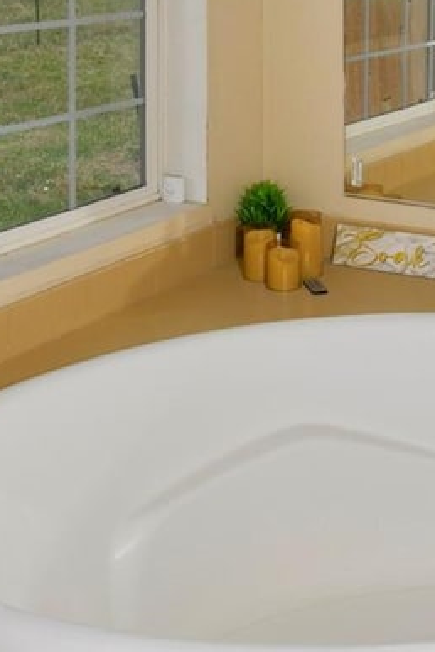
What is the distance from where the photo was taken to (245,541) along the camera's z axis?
8.42 feet

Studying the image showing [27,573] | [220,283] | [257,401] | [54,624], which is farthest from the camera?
[220,283]

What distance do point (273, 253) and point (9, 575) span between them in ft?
3.91

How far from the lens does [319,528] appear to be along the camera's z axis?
104 inches

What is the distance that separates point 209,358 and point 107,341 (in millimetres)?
264

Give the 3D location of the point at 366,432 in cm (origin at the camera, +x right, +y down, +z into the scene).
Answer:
(31, 22, 266)

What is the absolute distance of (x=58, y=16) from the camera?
2.78m

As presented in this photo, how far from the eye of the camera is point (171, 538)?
98.1 inches

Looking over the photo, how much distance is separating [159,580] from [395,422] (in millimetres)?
595

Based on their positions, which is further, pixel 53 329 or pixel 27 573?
pixel 53 329

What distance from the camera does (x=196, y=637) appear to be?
2461 millimetres

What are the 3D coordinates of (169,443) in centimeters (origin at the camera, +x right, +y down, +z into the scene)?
(-9, 23, 250)

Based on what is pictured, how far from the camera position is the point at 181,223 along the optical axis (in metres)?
3.09

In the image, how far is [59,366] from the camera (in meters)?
2.55

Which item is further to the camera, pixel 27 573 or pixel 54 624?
pixel 27 573

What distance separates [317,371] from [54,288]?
58 cm

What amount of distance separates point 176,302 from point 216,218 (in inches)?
13.1

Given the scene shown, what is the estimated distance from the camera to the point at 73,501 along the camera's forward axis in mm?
2340

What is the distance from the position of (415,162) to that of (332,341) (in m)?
0.70

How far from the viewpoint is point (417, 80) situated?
10.0ft

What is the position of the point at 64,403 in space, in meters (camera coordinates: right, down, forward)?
(-0.27, 0.14, 2.31)

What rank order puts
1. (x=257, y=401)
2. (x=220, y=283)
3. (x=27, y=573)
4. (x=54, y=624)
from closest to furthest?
(x=54, y=624)
(x=27, y=573)
(x=257, y=401)
(x=220, y=283)

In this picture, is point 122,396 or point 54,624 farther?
point 122,396
